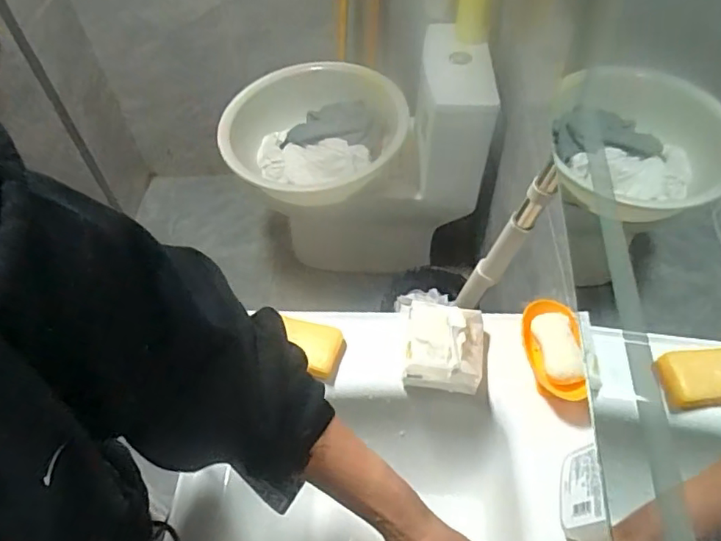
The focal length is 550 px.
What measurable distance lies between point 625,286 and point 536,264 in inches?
15.25

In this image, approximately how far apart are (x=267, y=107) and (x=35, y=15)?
2.532ft

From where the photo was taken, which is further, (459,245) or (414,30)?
(459,245)

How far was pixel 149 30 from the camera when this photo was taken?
5.855ft

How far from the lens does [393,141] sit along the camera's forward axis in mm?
1375

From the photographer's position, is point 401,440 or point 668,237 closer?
point 401,440

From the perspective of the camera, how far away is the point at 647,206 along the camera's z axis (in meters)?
1.164

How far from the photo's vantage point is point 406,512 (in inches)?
18.37

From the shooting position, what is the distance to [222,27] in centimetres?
175.4

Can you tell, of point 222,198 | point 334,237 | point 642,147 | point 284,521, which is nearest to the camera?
point 284,521

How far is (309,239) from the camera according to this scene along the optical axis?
1.708 meters

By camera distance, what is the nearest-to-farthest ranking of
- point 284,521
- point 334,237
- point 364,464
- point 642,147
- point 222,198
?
point 364,464 → point 284,521 → point 642,147 → point 334,237 → point 222,198

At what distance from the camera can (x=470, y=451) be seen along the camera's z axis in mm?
688

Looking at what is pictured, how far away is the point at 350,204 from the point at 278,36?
1.990ft

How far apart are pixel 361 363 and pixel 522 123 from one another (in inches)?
34.92

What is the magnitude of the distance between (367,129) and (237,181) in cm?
63.8

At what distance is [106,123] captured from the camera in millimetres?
1845

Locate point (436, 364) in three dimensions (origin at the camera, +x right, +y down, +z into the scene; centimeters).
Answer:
(8.7, 10.8, 63.2)

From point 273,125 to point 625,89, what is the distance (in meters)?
0.893

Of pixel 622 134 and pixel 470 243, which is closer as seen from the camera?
pixel 622 134

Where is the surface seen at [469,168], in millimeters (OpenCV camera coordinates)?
(274, -256, 1386)

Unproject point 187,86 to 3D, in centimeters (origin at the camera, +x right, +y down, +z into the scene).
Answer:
(-58.6, -62.5, 186.5)

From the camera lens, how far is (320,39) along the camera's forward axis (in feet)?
5.466
